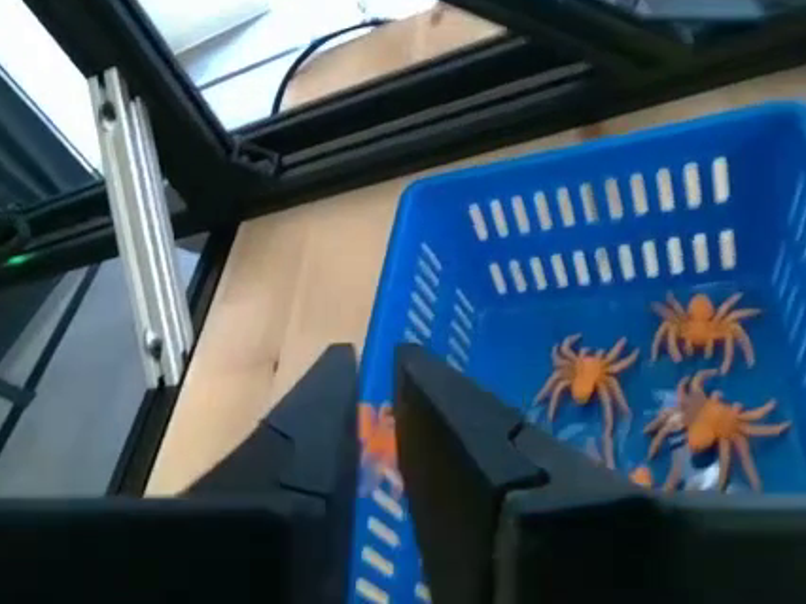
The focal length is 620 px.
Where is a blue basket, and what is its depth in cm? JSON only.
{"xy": [708, 205], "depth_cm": 18.0}
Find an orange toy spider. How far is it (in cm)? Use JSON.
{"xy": [695, 326], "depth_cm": 18.2}
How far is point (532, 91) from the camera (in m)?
0.286
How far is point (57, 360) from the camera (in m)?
1.960
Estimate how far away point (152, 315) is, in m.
0.292
